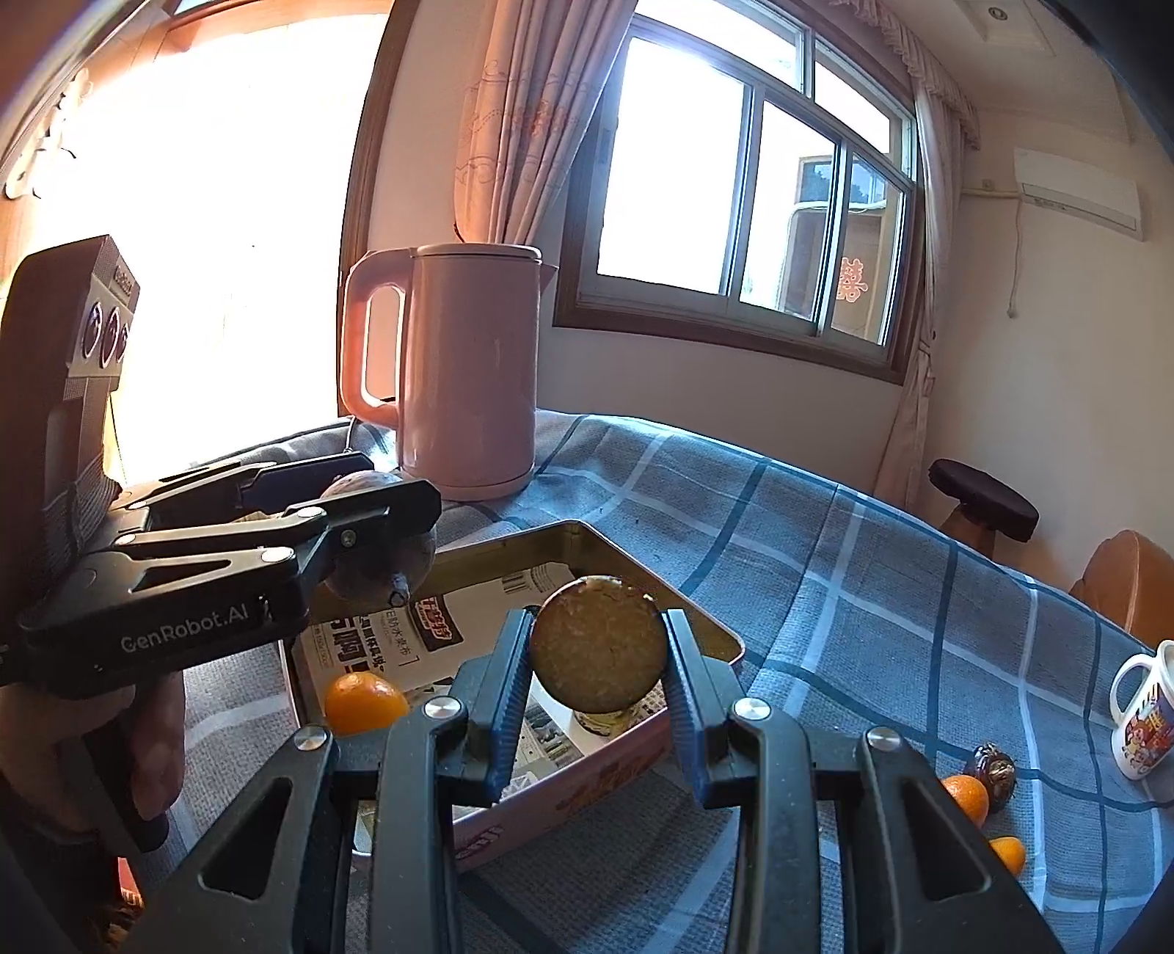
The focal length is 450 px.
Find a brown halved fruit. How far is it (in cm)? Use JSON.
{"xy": [599, 650], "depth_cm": 10.1}
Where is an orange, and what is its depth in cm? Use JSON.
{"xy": [365, 703], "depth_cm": 16.2}
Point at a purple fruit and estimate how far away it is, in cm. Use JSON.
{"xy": [382, 558], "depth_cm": 13.3}
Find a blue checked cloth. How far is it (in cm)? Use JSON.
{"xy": [844, 588], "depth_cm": 31.7}
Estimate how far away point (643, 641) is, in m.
0.102
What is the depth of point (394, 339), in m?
0.932
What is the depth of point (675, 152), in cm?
105.7
